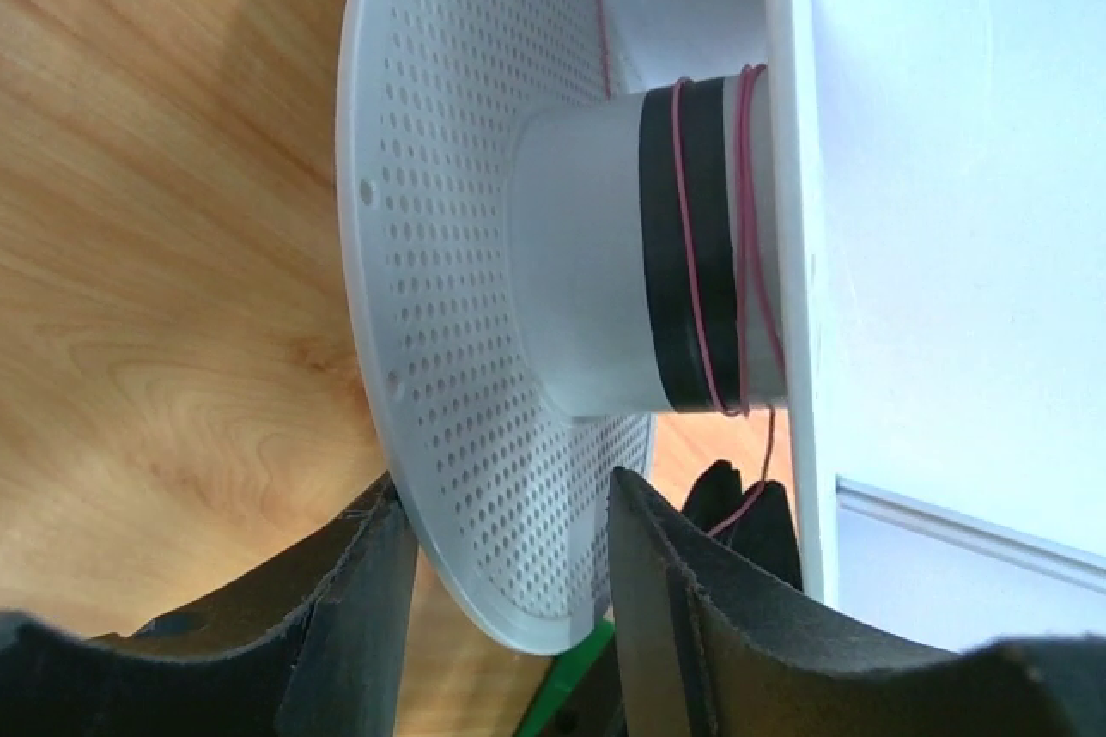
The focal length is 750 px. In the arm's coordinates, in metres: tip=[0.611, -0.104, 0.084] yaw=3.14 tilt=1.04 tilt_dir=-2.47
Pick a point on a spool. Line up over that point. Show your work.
Spool: at (509, 179)
Spot straight below the gripper: (495, 473)
Error right in the image ≈ 0.026 m
Error up in the image ≈ 0.056 m
Image right, in the arm's axes = (cos(yaw), sin(yaw)) = (cos(3.14), sin(3.14)) = (-1.000, 0.002)
Image up, in the arm's axes = (-sin(yaw), cos(yaw)) = (-0.002, -1.000)
Move = error right * image right + error up * image up = 0.026 * (-1.000, 0.002) + 0.056 * (-0.002, -1.000) = (-0.026, -0.056) m
Goal = tip + move = (0.611, -0.104) + (-0.026, -0.056) = (0.585, -0.160) m
Distance to move = sqrt((-0.026)^2 + (-0.056)^2) = 0.062 m
Lined up before the move (within 0.02 m)? 0.062 >= 0.02, so no
